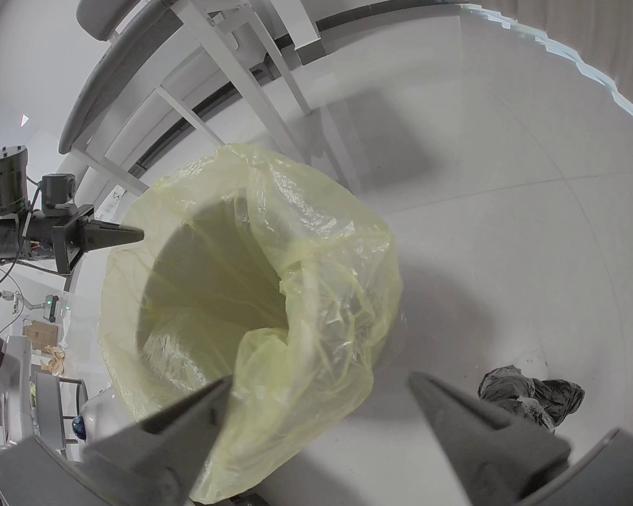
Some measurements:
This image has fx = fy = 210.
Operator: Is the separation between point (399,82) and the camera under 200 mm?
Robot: No.
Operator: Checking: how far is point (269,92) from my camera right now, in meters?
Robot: Approx. 0.889 m.
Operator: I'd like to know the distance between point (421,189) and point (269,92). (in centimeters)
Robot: Approx. 94.4 cm.
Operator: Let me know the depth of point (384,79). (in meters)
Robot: Approx. 0.574 m.
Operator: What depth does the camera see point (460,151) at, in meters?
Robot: Approx. 0.364 m.
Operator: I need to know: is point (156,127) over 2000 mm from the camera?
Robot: No.
